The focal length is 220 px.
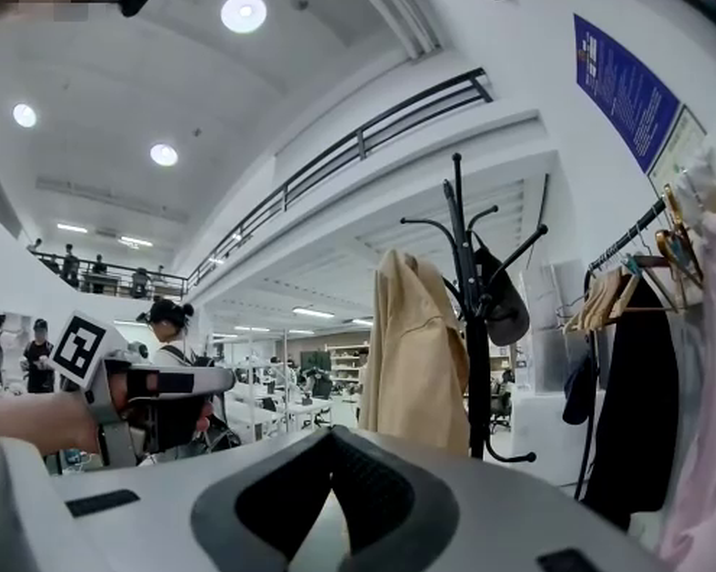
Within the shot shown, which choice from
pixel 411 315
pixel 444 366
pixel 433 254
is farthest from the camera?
pixel 433 254

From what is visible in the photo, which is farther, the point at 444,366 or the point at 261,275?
the point at 261,275

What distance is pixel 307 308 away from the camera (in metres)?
4.397

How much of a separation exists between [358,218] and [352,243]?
0.680m

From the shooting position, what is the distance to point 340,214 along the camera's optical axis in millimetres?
1841

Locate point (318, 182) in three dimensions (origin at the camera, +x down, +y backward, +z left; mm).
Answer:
(-1192, -2402, 426)

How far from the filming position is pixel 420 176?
4.842 feet

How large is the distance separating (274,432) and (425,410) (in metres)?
3.279

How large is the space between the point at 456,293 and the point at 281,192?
304.9 centimetres

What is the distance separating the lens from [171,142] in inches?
119.21

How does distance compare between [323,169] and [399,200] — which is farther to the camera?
[323,169]

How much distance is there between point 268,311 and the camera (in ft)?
14.216

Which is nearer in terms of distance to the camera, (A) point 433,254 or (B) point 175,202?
(A) point 433,254

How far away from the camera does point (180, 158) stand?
340.7 centimetres

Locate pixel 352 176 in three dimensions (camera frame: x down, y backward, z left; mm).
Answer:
(-894, -1729, 36)

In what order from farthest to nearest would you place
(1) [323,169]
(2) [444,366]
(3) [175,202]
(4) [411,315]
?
(3) [175,202] > (1) [323,169] > (4) [411,315] > (2) [444,366]

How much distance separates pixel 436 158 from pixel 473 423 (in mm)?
1603

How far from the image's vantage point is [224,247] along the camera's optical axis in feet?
12.540

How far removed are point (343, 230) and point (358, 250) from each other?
0.635m

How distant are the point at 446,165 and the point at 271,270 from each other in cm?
209.4

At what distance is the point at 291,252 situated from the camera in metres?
2.154

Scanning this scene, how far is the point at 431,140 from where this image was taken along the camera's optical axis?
1.370 m

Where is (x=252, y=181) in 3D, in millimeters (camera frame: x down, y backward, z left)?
(-2146, -3925, 2039)
